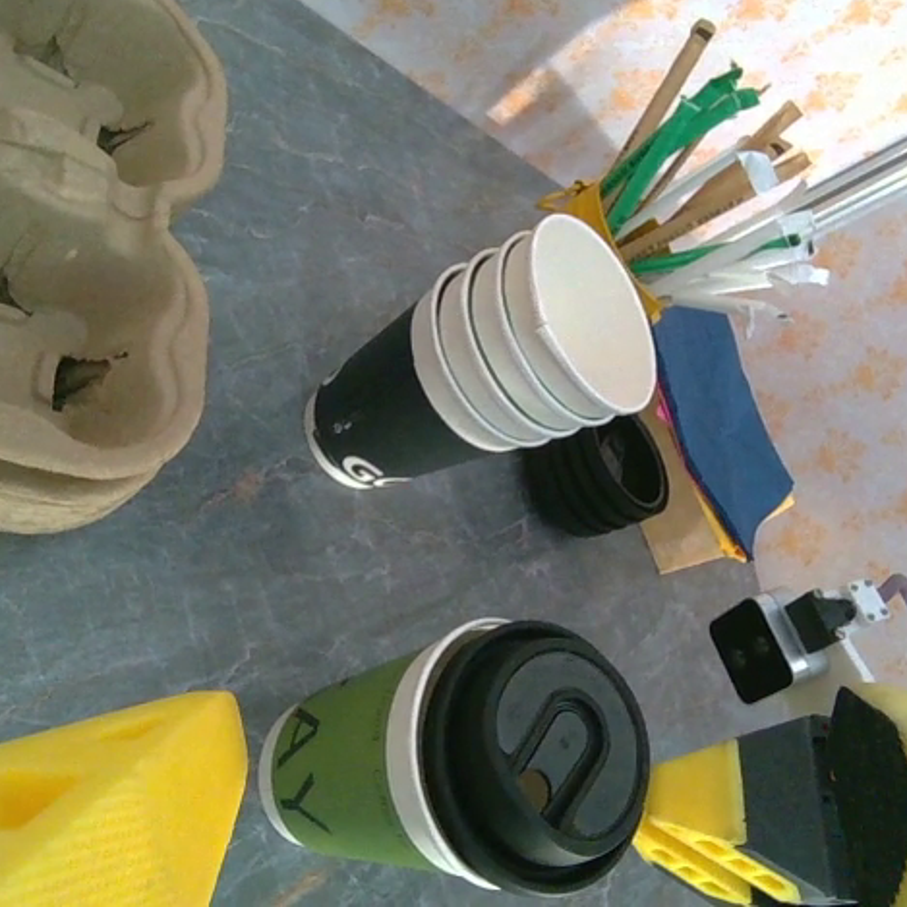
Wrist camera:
Sweeping a sheet leftward across the whole view, which ends up covered last: the lid at column 536, row 743 or the brown pulp cup carrier at column 72, row 93? The brown pulp cup carrier
If a wipe transition reveals the image starting from the left edge, is the gripper revealed after or before the brown pulp cup carrier at column 72, row 93? After
